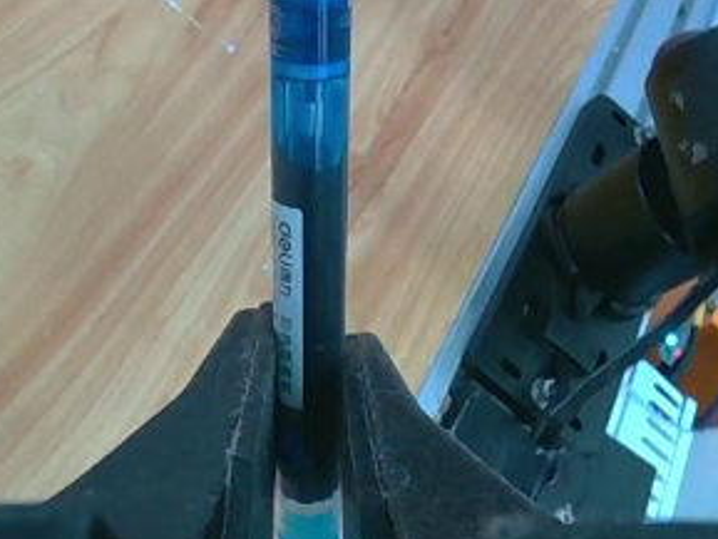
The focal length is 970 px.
I need the actual distance from the spot at pixel (252, 366) to the spot at pixel (393, 498), not the on-screen one. I need it in inches. Digits only. 1.7
From the camera's point of view, is the spot at pixel (393, 498) more than 2.3 inches away? yes
So which is further, the spot at pixel (423, 274) or the spot at pixel (696, 80)? spot at pixel (423, 274)
Which is the closer of the two, the spot at pixel (187, 40) or the spot at pixel (252, 366)? spot at pixel (252, 366)
Please tell me the depth of the spot at pixel (286, 55) as seen from the camera. I need it in inches. Digits only. 4.4
Judging from the image, how far is the spot at pixel (286, 21) from the spot at pixel (187, 40), in inches? Digits only. 11.9
please estimate depth for the spot at pixel (286, 21)
I need it in inches. Digits only. 4.3
What is the distance between the spot at pixel (286, 55) and the spot at pixel (423, 274), measured point to point, in inches? Digits only. 12.1
